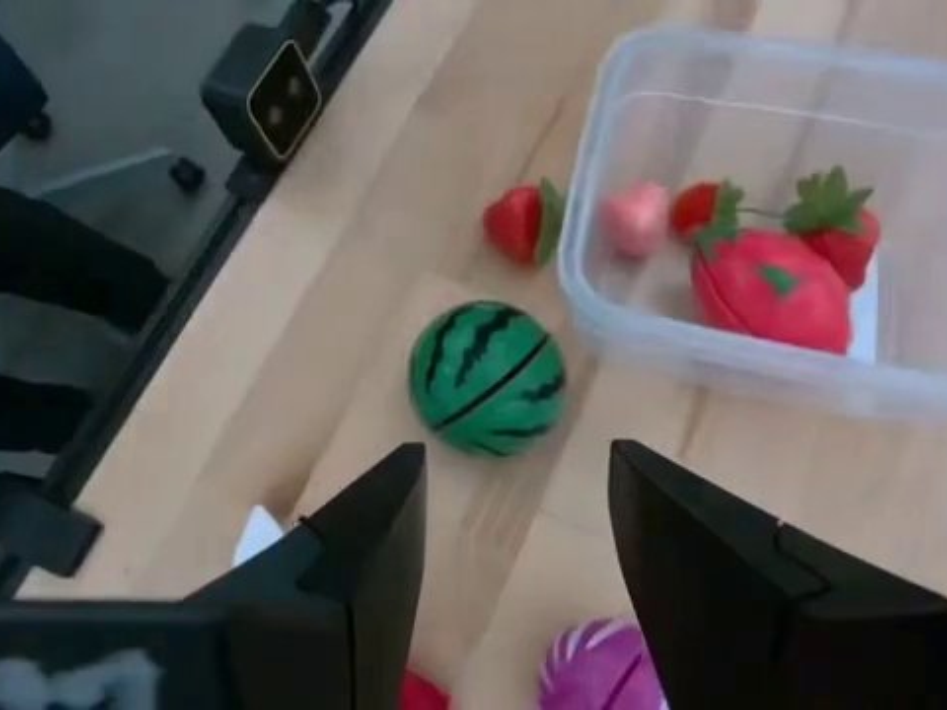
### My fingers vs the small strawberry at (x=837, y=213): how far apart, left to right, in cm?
right by 14.8

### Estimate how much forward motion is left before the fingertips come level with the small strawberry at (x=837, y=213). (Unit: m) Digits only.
0.173

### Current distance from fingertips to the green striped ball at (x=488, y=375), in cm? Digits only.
11.7

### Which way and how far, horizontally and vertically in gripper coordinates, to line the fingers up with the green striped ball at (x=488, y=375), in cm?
right by 0.1 and down by 2.9

